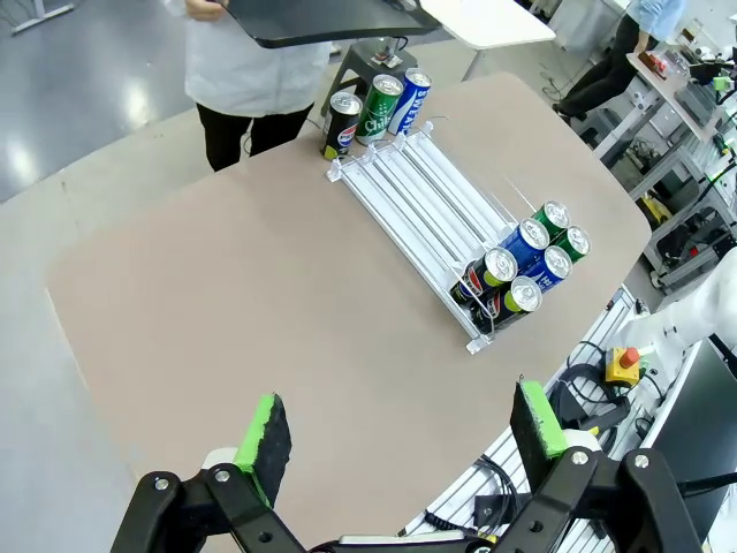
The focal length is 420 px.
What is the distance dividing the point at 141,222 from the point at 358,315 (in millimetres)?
359

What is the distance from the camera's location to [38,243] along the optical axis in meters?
1.298

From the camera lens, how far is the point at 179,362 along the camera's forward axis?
1.654ft

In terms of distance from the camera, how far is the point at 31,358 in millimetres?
1142

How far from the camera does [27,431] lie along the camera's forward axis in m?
1.037

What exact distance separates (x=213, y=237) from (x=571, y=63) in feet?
12.346

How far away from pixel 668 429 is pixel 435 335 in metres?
0.677

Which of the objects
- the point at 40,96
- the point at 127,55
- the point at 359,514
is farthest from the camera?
the point at 127,55

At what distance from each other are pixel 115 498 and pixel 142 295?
3.361ft

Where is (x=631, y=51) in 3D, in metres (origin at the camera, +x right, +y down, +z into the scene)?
(1.447, -1.258, 1.710)

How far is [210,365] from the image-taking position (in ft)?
1.688

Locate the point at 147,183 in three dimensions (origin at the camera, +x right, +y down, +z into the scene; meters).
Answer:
(-0.913, -0.404, 1.542)

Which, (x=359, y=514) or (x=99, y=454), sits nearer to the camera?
(x=359, y=514)

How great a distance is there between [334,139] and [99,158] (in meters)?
1.451

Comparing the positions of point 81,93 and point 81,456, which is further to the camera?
point 81,93

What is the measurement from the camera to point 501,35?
3.743 feet

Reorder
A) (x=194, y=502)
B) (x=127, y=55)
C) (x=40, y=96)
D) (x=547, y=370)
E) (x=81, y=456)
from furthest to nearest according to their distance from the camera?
(x=127, y=55), (x=40, y=96), (x=81, y=456), (x=547, y=370), (x=194, y=502)

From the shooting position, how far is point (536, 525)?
72mm

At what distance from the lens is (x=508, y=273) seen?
548mm

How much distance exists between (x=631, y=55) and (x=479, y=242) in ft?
5.997

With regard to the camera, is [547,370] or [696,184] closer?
[547,370]

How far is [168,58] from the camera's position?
1872 mm

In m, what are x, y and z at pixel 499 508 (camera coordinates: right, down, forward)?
(0.239, 0.413, 0.654)
